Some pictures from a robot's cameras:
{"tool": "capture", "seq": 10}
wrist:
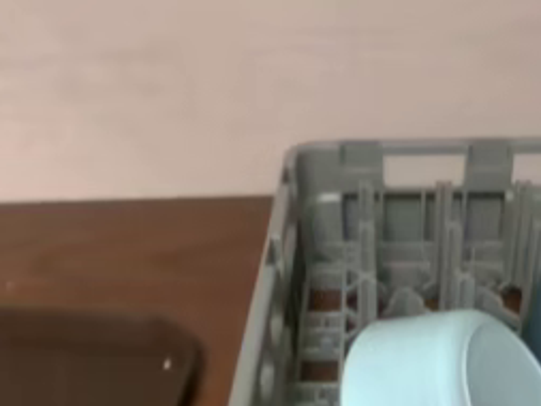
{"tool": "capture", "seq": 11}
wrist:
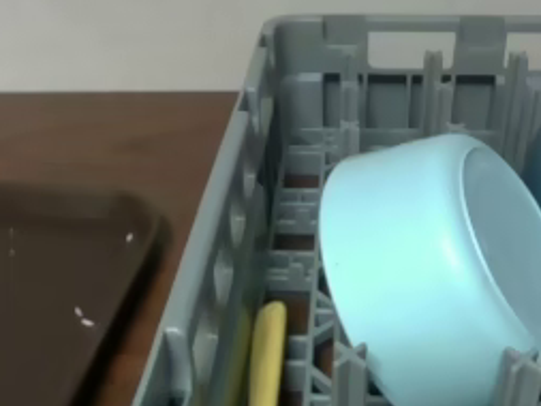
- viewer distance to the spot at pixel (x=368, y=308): 23 centimetres
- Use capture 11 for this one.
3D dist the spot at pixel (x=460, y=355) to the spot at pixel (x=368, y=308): 3 centimetres
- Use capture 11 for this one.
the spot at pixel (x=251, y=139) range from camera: 36 centimetres
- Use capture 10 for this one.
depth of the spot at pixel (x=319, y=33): 58 centimetres
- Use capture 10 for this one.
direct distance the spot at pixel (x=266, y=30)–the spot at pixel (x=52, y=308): 28 centimetres
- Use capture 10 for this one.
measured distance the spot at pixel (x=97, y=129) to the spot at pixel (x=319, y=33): 22 centimetres
